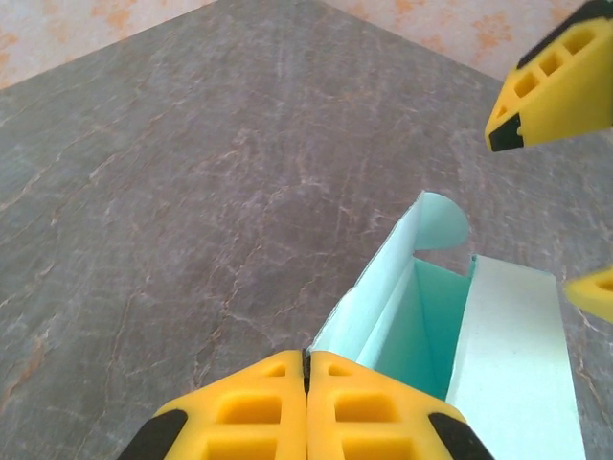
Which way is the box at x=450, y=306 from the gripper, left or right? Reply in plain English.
Relative to the gripper, the box at x=450, y=306 is on the right.
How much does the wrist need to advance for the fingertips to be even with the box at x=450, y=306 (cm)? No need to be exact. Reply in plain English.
The along-axis distance from the fingertips to the box at x=450, y=306 works out to 10 centimeters.
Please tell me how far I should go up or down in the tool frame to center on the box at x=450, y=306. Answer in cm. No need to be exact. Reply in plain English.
The up/down offset of the box at x=450, y=306 from the tool axis, in the gripper frame, is 6 centimeters down.
